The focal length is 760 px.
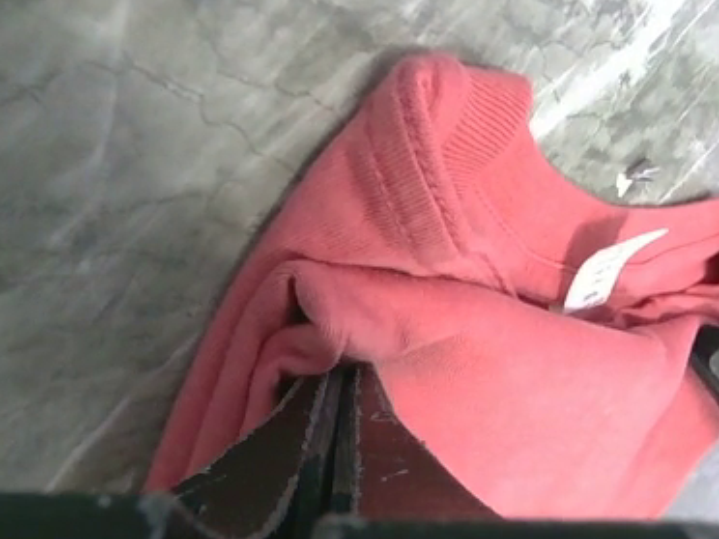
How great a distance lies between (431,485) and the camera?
0.083m

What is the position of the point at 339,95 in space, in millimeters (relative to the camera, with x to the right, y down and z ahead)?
(-3, -28, 124)

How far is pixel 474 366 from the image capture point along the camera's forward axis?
159 millimetres

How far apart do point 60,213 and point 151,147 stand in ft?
0.050

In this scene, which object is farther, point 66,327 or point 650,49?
point 650,49

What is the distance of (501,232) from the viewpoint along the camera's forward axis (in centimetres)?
16.3

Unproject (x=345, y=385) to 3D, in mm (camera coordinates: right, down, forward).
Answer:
(-2, 19, 123)

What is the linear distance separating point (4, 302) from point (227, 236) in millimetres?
35

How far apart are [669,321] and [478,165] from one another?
0.134 meters

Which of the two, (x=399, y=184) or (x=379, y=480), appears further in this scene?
(x=399, y=184)

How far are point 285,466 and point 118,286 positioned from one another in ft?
0.146

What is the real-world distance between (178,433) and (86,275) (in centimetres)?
3.8

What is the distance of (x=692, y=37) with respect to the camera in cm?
18.5

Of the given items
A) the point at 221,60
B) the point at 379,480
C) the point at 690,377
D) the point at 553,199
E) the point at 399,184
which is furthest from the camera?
the point at 690,377

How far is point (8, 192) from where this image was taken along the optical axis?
9.7cm

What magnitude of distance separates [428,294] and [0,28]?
0.086 meters

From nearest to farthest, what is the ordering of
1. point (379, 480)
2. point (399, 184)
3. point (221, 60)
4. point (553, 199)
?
point (379, 480) → point (221, 60) → point (399, 184) → point (553, 199)

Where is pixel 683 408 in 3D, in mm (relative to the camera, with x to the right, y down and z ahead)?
(119, 51, 274)

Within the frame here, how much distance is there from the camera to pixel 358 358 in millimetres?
135

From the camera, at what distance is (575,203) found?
0.181m

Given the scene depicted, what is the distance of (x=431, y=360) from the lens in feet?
0.502

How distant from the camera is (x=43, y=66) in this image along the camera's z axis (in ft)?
0.302

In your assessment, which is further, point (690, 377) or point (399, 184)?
point (690, 377)
